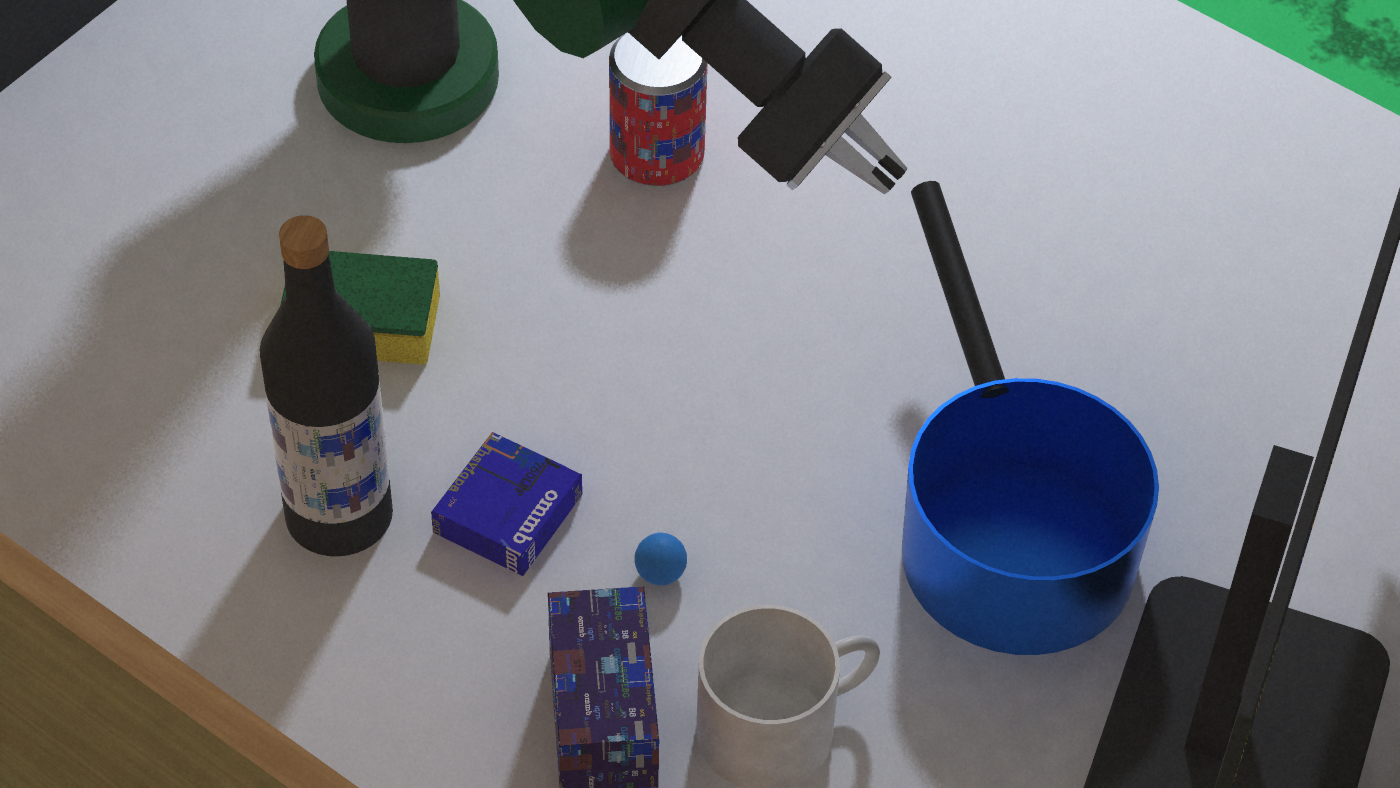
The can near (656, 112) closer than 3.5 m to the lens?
Yep

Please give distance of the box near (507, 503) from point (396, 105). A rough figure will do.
0.4 m

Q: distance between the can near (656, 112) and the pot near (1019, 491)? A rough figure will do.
0.4 m

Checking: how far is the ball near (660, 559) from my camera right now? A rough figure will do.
2.0 m

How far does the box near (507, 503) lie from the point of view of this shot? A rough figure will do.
2.1 m

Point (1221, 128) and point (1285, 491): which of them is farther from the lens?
Point (1221, 128)

